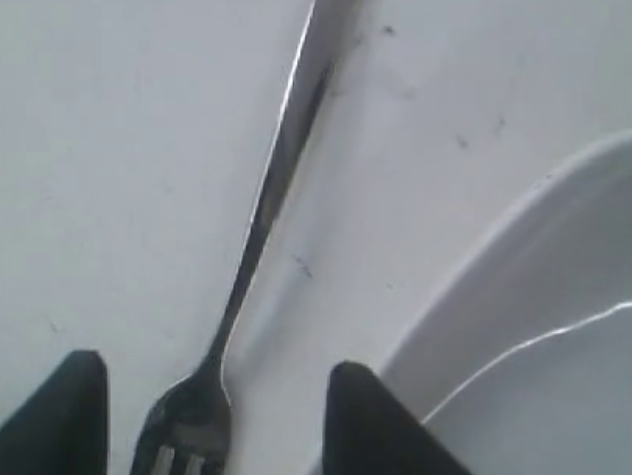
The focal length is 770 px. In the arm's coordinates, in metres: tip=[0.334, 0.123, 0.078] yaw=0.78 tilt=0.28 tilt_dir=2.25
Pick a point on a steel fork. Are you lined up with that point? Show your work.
Steel fork: pixel (249, 279)
Spot straight below the gripper: (208, 356)
Offset right in the picture ≈ 0.009 m
Offset up in the picture ≈ 0.019 m
Picture right, in the arm's axes = (cos(yaw), sin(yaw)) = (cos(0.78), sin(0.78)) = (0.711, 0.703)
Picture up, in the arm's axes = (-sin(yaw), cos(yaw)) = (-0.703, 0.711)
Move = offset right × picture right + offset up × picture up = 0.009 × (0.711, 0.703) + 0.019 × (-0.703, 0.711) = (-0.007, 0.020) m
Target = tip + move = (0.334, 0.123) + (-0.007, 0.020) = (0.327, 0.143) m
Length of the move = √((-0.007)² + 0.020²) = 0.021 m
Lined up (within 0.02 m)? 0.021 ≥ 0.02, so no
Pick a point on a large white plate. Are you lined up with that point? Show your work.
Large white plate: pixel (568, 419)
Spot straight below the gripper: (208, 356)
Offset right in the picture ≈ 0.094 m
Offset up in the picture ≈ -0.016 m
Picture right, in the arm's axes = (cos(yaw), sin(yaw)) = (cos(0.78), sin(0.78)) = (0.711, 0.703)
Picture up, in the arm's axes = (-sin(yaw), cos(yaw)) = (-0.703, 0.711)
Move = offset right × picture right + offset up × picture up = 0.094 × (0.711, 0.703) + (-0.016) × (-0.703, 0.711) = (0.078, 0.055) m
Target = tip + move = (0.334, 0.123) + (0.078, 0.055) = (0.412, 0.178) m
Length of the move = √(0.078² + 0.055²) = 0.095 m
Lined up (within 0.02 m)? 0.095 ≥ 0.02, so no
